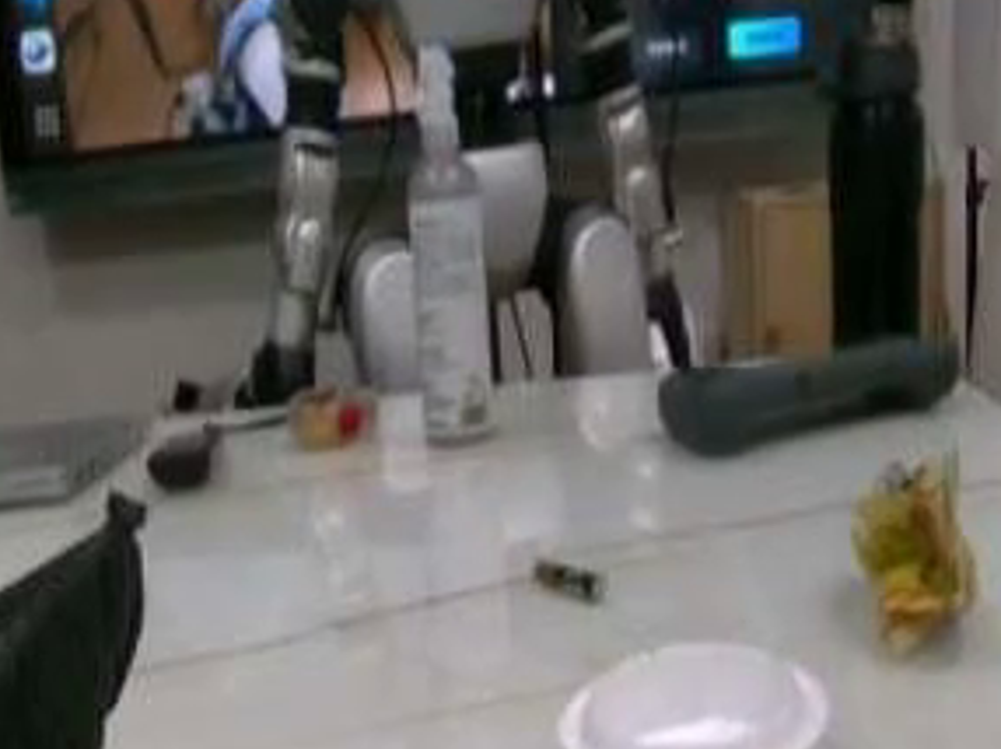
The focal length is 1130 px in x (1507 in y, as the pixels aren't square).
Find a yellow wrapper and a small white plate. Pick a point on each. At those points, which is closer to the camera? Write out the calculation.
Yellow wrapper: at (911, 554), depth ≈ 49.5 cm
Small white plate: at (691, 733), depth ≈ 41.2 cm
Compare the depths: 41.2 < 49.5
Closer to the camera: small white plate
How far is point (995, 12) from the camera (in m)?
1.993
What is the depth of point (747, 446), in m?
0.766
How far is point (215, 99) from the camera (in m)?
2.481
